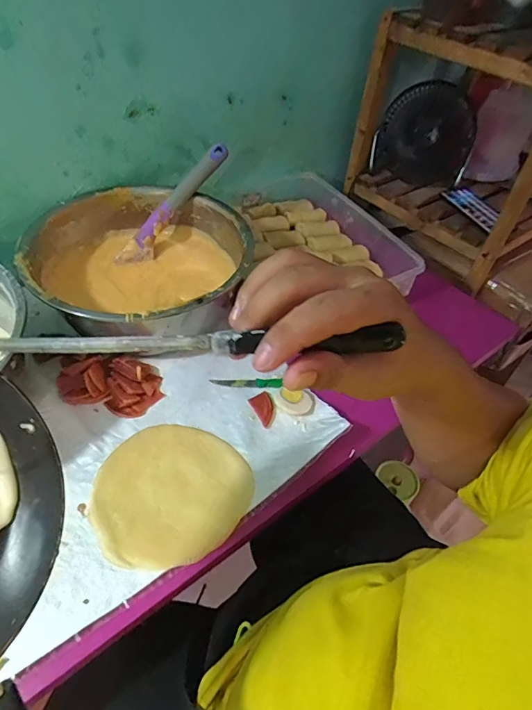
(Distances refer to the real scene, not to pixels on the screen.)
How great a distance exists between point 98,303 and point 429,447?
0.473 metres

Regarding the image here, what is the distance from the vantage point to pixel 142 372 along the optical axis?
58.8 cm

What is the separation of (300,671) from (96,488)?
0.291 m

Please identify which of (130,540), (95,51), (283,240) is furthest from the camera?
(283,240)

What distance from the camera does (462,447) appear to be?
0.379 metres

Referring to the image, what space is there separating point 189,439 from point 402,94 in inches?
32.56

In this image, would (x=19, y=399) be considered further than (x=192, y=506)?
No

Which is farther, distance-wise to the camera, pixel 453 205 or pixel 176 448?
pixel 453 205

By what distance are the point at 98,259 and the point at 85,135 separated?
176 mm

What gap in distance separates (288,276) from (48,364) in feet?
1.575

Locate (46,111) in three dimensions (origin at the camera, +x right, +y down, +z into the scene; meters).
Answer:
(-0.294, -0.327, 0.589)

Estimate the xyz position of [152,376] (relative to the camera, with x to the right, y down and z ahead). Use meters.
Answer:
(-0.155, 0.030, 0.598)

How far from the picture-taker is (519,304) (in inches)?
32.46

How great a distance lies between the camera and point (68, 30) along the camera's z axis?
559 mm

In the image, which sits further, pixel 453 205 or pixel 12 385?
pixel 453 205

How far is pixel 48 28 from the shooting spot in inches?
21.42

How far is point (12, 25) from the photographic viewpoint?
1.702ft

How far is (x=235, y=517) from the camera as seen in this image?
1.568 feet

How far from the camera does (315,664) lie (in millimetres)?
303

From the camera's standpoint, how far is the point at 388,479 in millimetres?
959

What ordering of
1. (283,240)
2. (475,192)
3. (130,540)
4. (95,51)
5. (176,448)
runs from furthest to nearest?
(475,192), (283,240), (95,51), (176,448), (130,540)

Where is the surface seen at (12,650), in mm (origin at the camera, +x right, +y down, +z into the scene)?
(-223, 259, 385)

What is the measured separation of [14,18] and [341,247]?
1.814 feet
